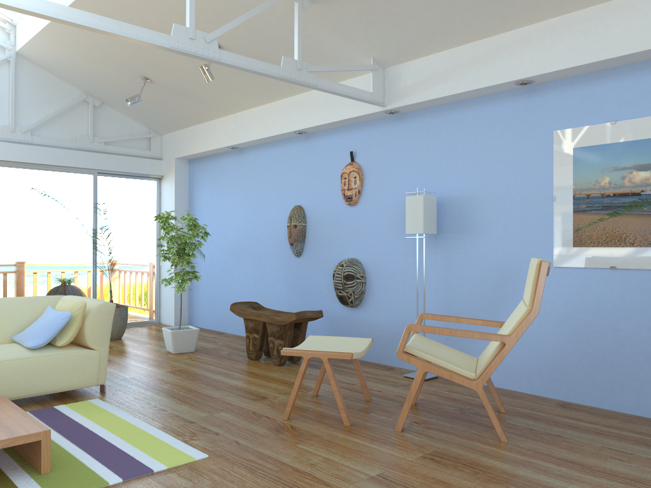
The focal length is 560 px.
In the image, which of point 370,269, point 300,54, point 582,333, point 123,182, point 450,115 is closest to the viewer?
point 582,333

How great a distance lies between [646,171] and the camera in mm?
3464

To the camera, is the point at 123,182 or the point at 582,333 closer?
the point at 582,333

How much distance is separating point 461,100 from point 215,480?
3305 millimetres

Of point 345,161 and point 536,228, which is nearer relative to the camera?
point 536,228

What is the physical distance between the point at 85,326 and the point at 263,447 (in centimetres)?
174

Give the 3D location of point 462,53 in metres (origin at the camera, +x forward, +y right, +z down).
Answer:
(4.20, 1.02, -1.42)

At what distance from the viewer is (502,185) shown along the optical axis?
4.18 m

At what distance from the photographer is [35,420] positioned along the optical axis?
2696 mm

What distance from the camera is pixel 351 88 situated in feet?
14.7

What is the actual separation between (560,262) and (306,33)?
265cm

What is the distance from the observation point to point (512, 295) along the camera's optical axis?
4119 millimetres

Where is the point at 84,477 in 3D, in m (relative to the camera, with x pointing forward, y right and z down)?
(2.51, -1.07, 1.04)

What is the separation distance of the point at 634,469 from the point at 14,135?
261 inches

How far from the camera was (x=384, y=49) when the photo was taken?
14.8 feet

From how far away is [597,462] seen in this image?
2.74 metres

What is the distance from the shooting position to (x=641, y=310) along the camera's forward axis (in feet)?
11.4

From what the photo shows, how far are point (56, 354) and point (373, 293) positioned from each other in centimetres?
262

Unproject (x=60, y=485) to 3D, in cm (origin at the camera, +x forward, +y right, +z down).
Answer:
(243, -114, 104)

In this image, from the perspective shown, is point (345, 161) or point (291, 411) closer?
point (291, 411)

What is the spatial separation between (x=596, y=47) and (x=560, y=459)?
8.03ft

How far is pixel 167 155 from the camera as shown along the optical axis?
24.7 ft

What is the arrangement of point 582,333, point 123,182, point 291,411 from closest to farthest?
point 291,411 < point 582,333 < point 123,182
